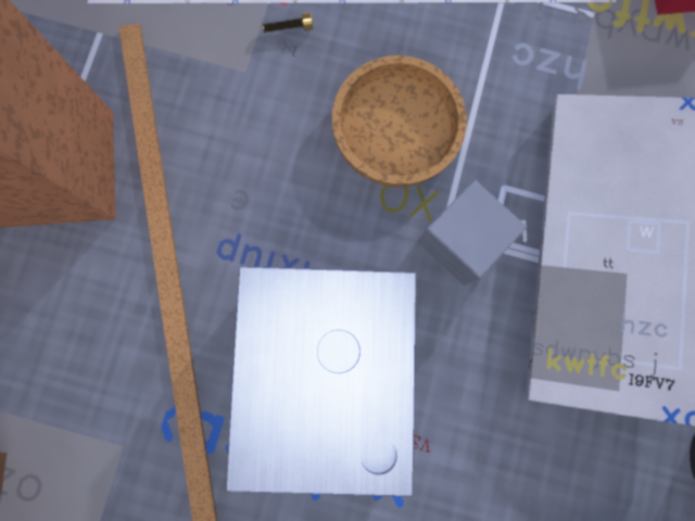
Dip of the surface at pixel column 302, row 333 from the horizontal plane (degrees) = 0
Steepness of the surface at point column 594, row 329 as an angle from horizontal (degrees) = 15
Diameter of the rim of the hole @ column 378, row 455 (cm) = 1.5
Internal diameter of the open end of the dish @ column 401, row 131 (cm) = 6.1
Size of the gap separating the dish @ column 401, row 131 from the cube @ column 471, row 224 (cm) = 1.5
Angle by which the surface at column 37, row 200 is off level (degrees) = 90
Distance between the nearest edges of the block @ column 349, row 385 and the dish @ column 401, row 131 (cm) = 5.0
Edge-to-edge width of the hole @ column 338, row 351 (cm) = 1.8
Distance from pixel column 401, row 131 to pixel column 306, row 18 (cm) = 8.0
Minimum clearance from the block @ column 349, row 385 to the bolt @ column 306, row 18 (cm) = 13.6
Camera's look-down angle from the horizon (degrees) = 81
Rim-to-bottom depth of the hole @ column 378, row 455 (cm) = 0.4
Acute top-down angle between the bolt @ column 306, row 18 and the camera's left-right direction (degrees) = 10
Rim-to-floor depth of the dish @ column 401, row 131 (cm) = 1.2
